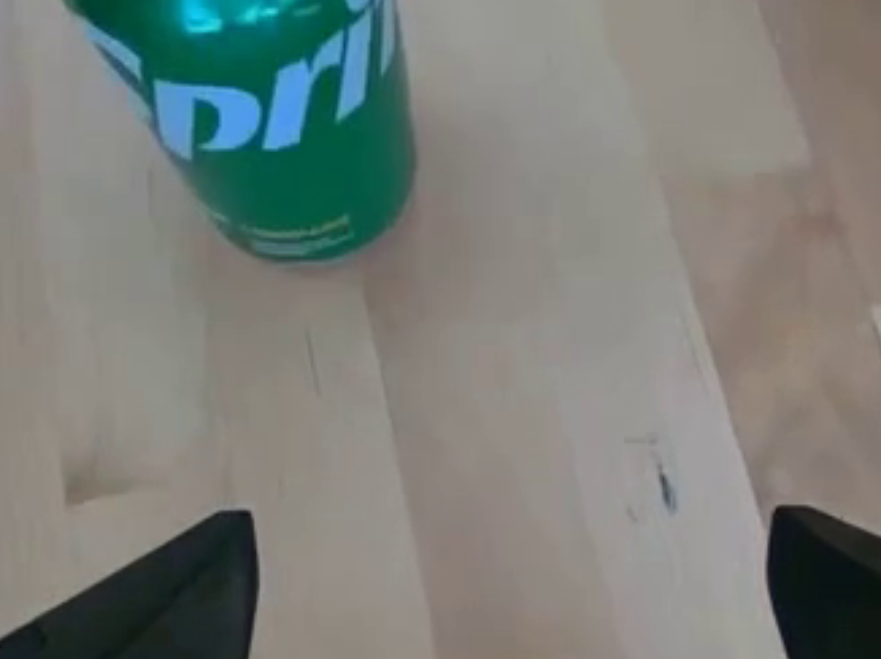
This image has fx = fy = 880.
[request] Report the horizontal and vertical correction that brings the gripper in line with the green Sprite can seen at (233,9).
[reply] 4.6 centimetres left; 6.6 centimetres up
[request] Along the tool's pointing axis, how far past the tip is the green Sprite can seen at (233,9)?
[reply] 7.5 centimetres
